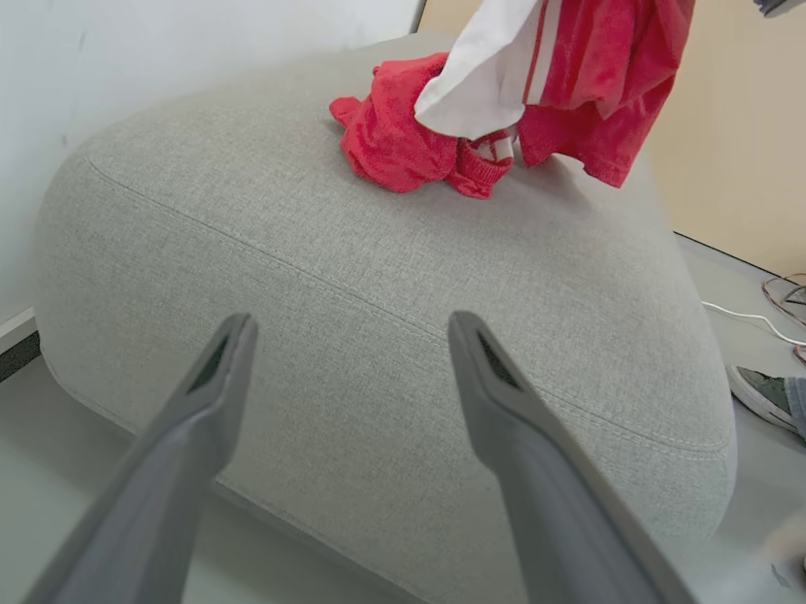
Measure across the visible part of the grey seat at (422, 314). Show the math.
True size ≈ 48.6 cm
Endpoints: (107, 128), (729, 497)
Apparent size = √((729 - 107)² + (497 - 128)²) = 723 px
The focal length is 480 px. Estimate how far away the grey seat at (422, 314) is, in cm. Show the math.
Depth = focal length · true size / apparent size = 480 · 48.6 / 723 = 32.3 cm
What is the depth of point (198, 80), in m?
0.634
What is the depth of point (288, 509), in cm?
37.3
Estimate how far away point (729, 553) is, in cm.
58.6
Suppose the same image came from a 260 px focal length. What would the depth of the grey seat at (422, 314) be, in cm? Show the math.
Depth = focal length · true size / apparent size = 260 · 48.6 / 723 = 17.5 cm
